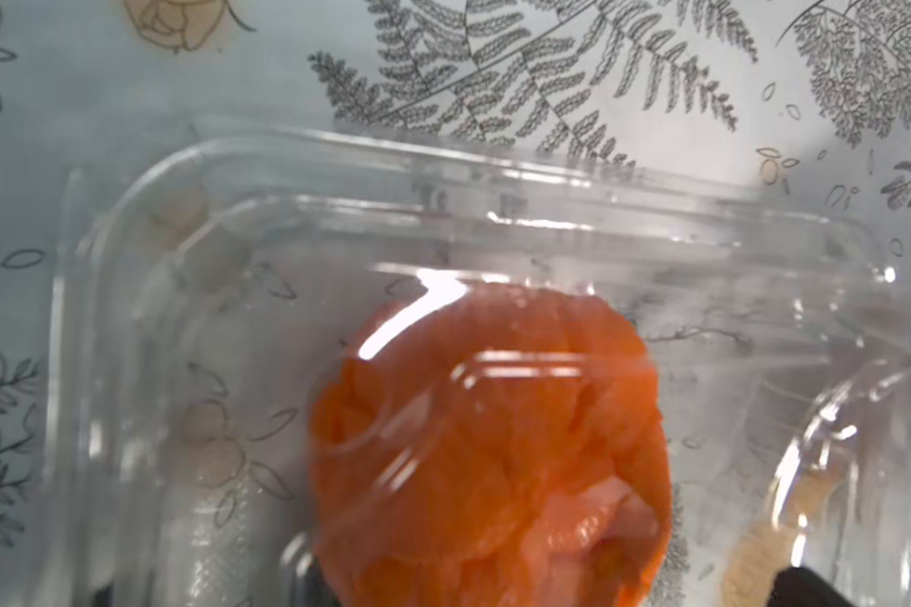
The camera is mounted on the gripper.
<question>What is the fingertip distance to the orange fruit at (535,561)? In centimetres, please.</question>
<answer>approx 1.3 centimetres</answer>
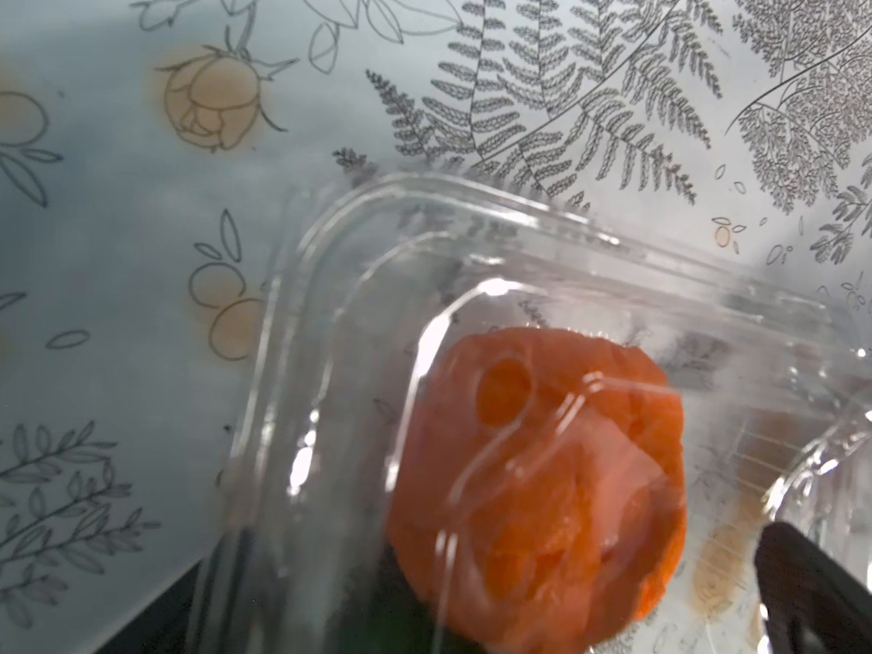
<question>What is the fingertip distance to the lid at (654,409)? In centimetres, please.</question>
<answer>approx 3.8 centimetres</answer>
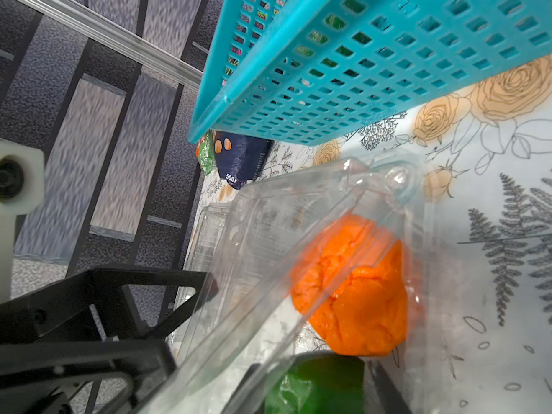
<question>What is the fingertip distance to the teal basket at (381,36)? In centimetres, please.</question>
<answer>approx 12.2 centimetres</answer>
